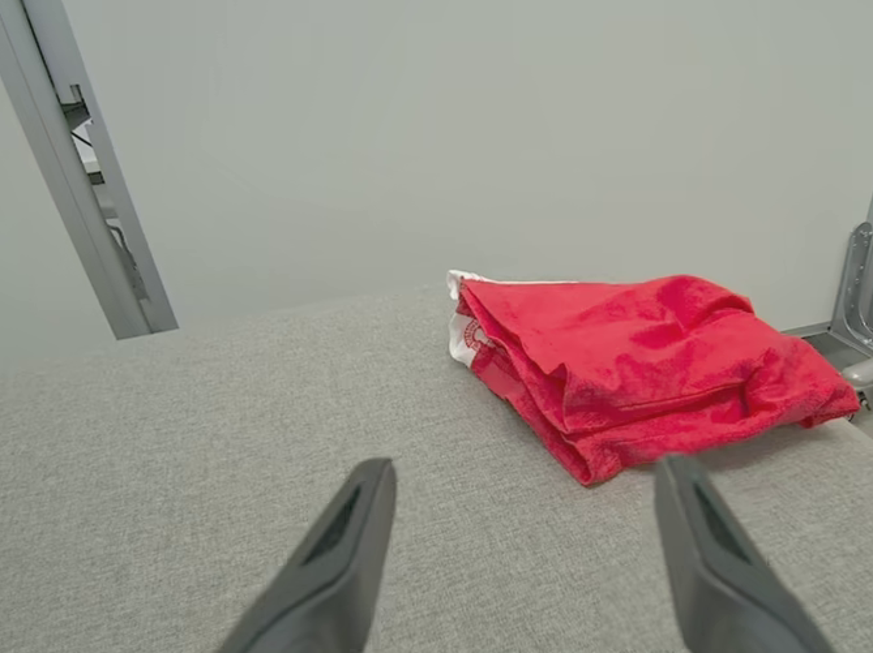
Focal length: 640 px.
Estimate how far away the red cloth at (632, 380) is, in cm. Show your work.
Actual span ≈ 18.2 cm
Endpoints: (485, 381), (842, 379)
Span in pixels = √((842 − 485)² + (381 − 379)²) = 357 px
Depth = focal length × actual span / span in pixels = 640 × 18.2 / 357 = 32.6 cm
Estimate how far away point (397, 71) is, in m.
0.613
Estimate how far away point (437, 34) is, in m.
0.610
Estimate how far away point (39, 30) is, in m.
0.493
